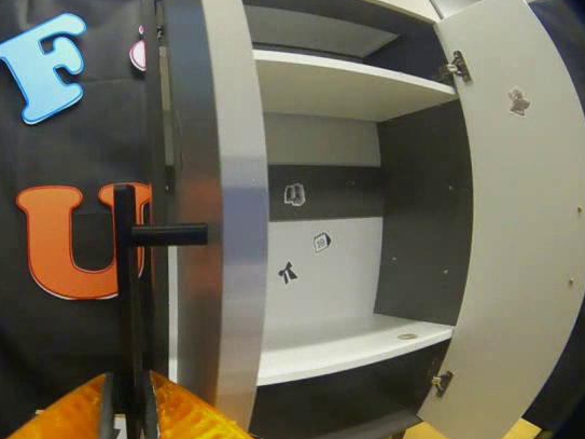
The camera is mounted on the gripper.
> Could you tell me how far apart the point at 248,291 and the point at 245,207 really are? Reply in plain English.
The direct distance between the point at 248,291 and the point at 245,207 works out to 0.034 m.
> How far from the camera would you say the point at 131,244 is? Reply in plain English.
As far as I can tell, the point at 131,244 is 0.115 m from the camera.
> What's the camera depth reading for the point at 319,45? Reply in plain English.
The point at 319,45 has a depth from the camera of 0.599 m.
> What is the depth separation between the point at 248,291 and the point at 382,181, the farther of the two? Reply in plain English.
Compared with the point at 248,291, the point at 382,181 is farther from the lens by 0.586 m.
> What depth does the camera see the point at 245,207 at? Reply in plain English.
The camera's distance to the point at 245,207 comes out to 0.119 m.
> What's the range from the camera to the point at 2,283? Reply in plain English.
The z-distance from the camera to the point at 2,283 is 0.535 m.
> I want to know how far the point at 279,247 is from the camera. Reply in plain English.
Measured from the camera, the point at 279,247 is 0.615 m away.
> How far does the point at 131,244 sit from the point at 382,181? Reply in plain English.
In the real scene, the point at 382,181 and the point at 131,244 are separated by 0.651 m, point to point.
